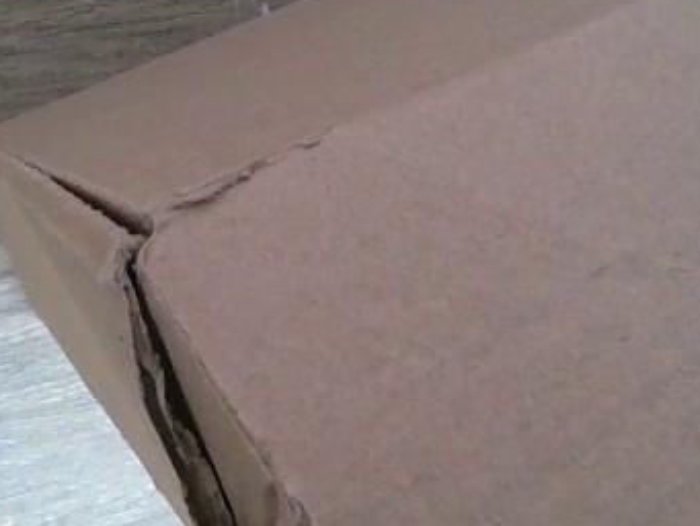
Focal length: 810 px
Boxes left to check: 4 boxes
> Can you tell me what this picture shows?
It is a close-up of a brown cardboard box with open, worn seams meeting near one corner.
> Report the depth value at point (23, 387).
25.0 centimeters
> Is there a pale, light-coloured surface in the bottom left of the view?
Yes, there is.
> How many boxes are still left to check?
4 boxes.
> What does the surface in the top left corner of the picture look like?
It is brownish with a streaky, wood-like grain.
